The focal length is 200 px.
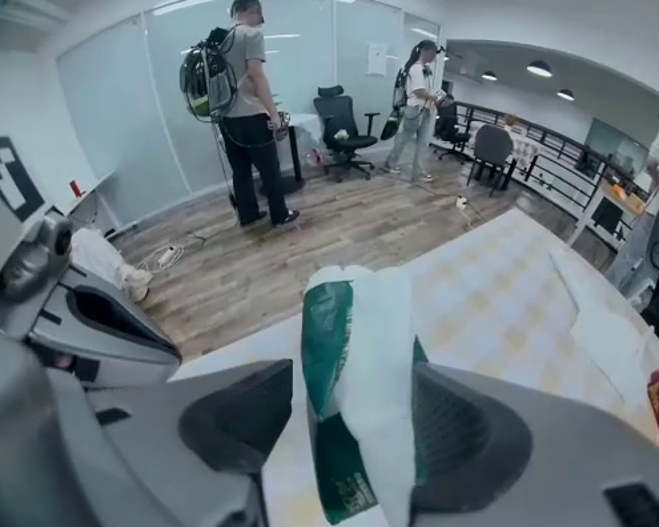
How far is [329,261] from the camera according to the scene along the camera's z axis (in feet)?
4.57

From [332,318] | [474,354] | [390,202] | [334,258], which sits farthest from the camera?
[390,202]

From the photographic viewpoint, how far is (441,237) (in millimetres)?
1480

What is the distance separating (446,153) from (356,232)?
2.84 meters

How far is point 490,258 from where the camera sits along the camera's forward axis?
0.929 feet

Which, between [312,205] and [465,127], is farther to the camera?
[465,127]

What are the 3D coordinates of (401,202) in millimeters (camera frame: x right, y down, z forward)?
(709, -613, 1889)

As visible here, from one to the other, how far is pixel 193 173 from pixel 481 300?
10.041ft

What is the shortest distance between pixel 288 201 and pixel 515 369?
213.4 cm

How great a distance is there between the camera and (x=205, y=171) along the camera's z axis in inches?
90.64

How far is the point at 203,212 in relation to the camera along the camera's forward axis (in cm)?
210.2

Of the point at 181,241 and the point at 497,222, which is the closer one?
the point at 497,222

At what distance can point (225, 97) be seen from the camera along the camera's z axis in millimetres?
1035

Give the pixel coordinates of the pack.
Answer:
[357, 395]

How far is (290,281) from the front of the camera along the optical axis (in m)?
1.30

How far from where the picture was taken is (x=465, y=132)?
2.66 metres

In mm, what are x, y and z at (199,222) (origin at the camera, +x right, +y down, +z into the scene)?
(-1368, -422, 1944)

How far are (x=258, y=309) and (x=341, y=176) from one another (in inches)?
75.79
